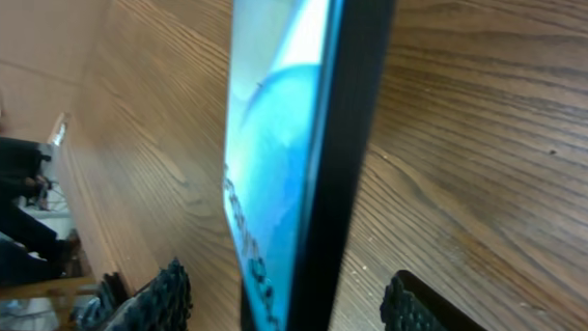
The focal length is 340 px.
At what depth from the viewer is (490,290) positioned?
0.688ft

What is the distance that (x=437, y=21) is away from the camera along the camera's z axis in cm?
25.2

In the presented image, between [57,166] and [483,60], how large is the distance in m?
0.823

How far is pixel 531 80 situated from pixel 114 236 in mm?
561

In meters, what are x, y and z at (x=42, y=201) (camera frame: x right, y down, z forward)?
(-2.356, 0.340, 3.138)

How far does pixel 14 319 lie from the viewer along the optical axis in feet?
5.508

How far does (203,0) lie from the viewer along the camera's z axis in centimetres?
45.6

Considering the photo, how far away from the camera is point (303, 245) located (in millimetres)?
51

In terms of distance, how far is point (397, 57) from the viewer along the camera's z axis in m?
0.268

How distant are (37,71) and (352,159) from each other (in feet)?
2.661

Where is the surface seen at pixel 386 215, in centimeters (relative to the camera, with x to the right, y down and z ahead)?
(7.1, 3.8, 25.8)

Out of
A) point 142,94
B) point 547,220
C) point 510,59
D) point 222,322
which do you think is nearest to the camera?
point 547,220

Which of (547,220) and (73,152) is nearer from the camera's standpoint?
(547,220)

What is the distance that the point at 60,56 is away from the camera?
2.177 feet

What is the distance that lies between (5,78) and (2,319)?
1.566m

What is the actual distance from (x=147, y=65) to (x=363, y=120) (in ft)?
1.851

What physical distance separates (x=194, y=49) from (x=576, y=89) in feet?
1.357

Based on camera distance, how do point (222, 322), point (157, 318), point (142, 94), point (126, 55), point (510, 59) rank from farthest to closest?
point (126, 55) > point (142, 94) > point (222, 322) > point (510, 59) > point (157, 318)

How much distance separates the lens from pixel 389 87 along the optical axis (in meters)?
0.269

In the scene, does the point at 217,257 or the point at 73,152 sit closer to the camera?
the point at 217,257

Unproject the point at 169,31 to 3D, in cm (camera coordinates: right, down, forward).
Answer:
(-18.7, -20.1, 50.3)

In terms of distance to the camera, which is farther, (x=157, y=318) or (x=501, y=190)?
(x=501, y=190)

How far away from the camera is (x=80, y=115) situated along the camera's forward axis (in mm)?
687
